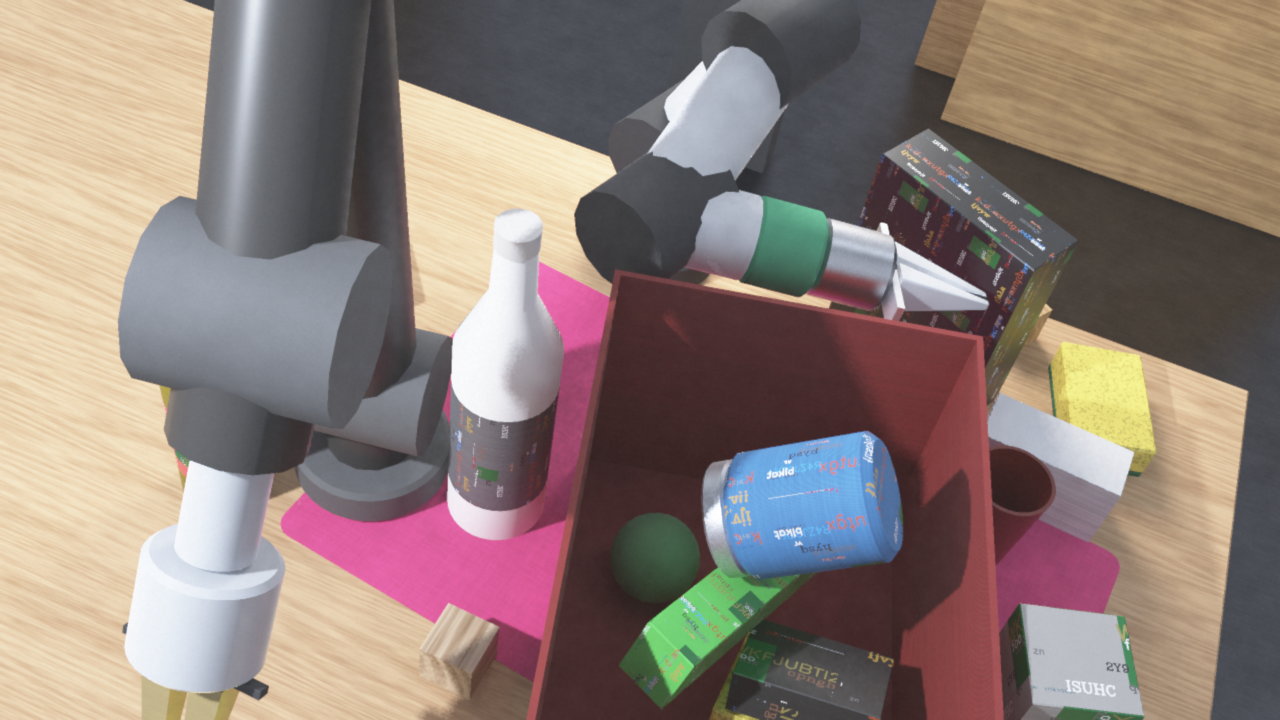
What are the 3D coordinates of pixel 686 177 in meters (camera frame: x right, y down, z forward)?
(0.033, -0.130, 0.958)

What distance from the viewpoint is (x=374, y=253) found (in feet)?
2.093

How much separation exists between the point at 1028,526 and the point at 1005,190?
0.873ft

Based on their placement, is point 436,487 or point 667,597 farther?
point 436,487

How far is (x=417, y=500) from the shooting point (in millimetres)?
1035

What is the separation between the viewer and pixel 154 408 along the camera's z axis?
1.078 metres

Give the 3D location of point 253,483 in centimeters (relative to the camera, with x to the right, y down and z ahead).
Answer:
(-19.2, 6.1, 67.1)

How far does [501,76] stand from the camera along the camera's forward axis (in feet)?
8.883

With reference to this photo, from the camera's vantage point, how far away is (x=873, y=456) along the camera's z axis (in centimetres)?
80.5

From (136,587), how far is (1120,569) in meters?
0.768

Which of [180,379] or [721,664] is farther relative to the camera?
[721,664]

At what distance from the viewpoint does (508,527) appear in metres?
1.028

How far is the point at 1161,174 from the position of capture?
2.692 meters

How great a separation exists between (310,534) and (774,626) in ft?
1.184

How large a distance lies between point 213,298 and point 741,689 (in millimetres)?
429

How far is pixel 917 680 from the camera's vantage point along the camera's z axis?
928mm

